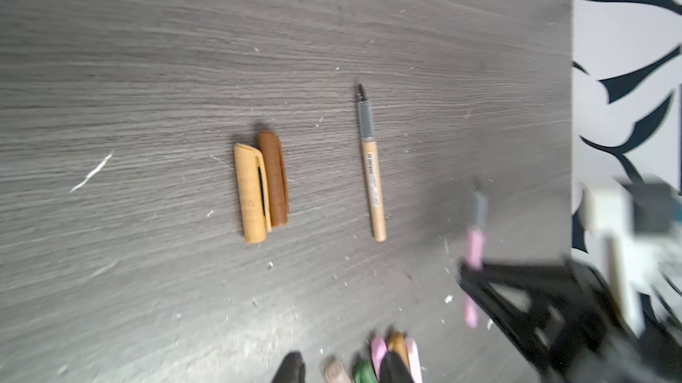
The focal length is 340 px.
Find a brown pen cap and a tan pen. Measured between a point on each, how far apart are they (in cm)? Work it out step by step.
Brown pen cap: pixel (268, 140), depth ≈ 21.5 cm
Tan pen: pixel (369, 146), depth ≈ 27.4 cm
Gap in the image plane ≈ 6.9 cm
Depth gap = 27.4 - 21.5 = 5.9 cm
Straight-line distance = √(gap in the image plane² + depth gap²) = √(6.9² + 5.9²) = 9.1 cm
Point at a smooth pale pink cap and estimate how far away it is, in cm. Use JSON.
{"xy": [339, 380], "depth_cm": 26.3}
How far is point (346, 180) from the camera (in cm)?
27.1
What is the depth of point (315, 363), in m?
0.261
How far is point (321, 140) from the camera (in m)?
0.255
